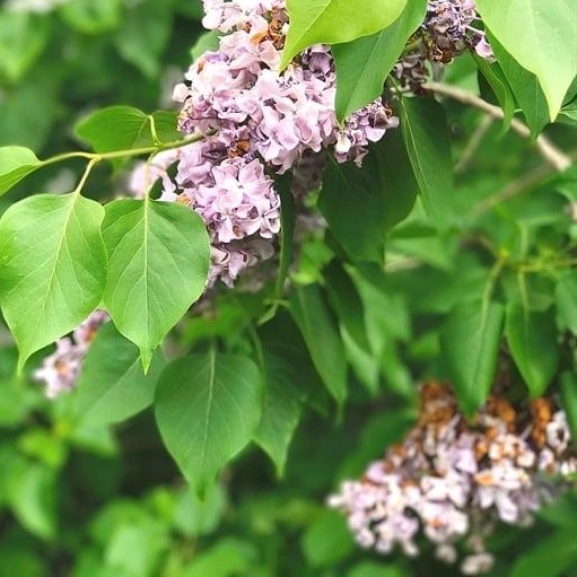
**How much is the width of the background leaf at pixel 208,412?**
Approximately 45 mm.

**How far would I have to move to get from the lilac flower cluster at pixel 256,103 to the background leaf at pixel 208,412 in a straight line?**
About 160 mm apart.

